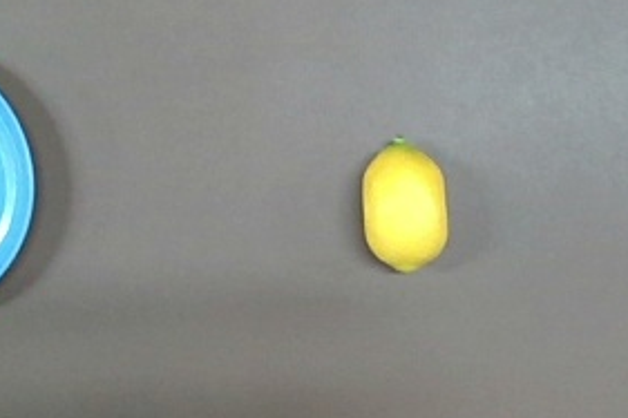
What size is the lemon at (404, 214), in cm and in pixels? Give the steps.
Actual span ≈ 9.1 cm
Edge pixels: (399, 139), (409, 270)
Span in the image = √((409 - 399)² + (270 - 139)²) = 131 px
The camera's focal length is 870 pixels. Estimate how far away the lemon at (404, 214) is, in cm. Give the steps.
Depth = focal length · actual span / span in the image = 870 · 9.1 / 131 = 60.4 cm
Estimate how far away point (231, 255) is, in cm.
63.6
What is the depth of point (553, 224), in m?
0.633
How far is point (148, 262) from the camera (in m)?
0.637
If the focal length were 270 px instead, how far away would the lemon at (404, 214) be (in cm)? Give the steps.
Depth = focal length · actual span / span in the image = 270 · 9.1 / 131 = 18.8 cm
